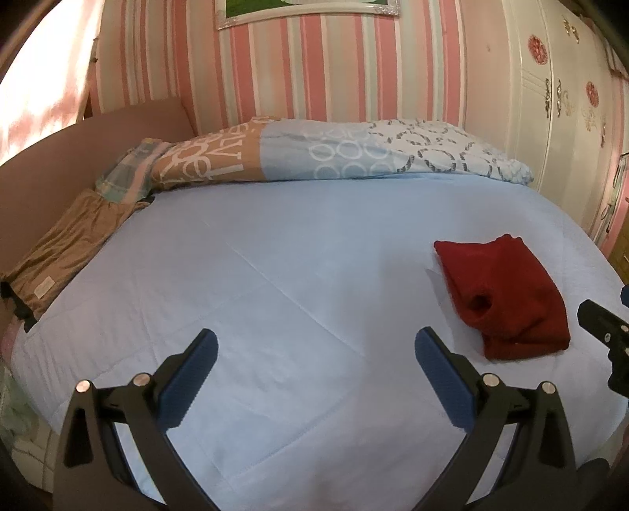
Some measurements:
> How far off is pixel [465, 384] from whoever took this picture?
(A) 0.03m
(B) 0.06m
(C) 0.14m
(D) 0.30m
(B) 0.06m
> distance camera pixel [422, 94]
(A) 1.36m
(B) 0.86m
(A) 1.36m
> Range to pixel [206, 66]?
(A) 2.73m
(B) 1.29m
(C) 0.61m
(D) 5.79m
(B) 1.29m
> What's the z-distance of pixel [465, 91] from the camera?
(A) 1.25m
(B) 5.67m
(C) 2.67m
(D) 12.05m
(A) 1.25m
